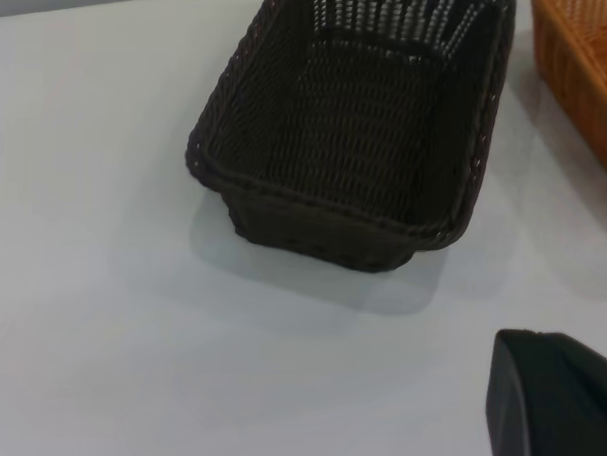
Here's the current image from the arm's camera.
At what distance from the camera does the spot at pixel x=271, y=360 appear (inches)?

Approximately 17.2 in

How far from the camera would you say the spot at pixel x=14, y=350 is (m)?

Approximately 0.436 m

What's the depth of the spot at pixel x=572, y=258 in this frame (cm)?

Approximately 49.8 cm

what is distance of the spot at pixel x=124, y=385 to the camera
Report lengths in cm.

Approximately 42.4 cm

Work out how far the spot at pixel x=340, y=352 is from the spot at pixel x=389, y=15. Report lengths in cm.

Approximately 33.2 cm

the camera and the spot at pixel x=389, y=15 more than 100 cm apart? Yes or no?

No

